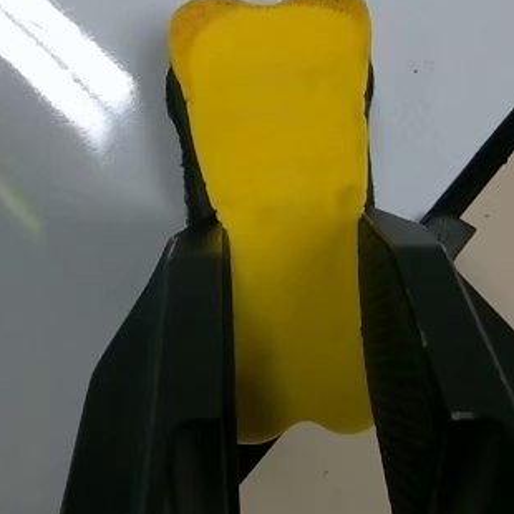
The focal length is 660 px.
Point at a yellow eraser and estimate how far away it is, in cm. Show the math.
Location: (282, 211)
Opposite edges: (267, 4), (300, 422)
Span in pixels = sqrt((300 - 267)**2 + (422 - 4)**2) = 419 px
Actual span ~ 6.3 cm
Depth = focal length * actual span / span in pixels = 660 * 6.3 / 419 = 9.9 cm
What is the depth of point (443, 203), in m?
0.126
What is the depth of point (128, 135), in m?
0.121
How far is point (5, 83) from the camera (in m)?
0.120
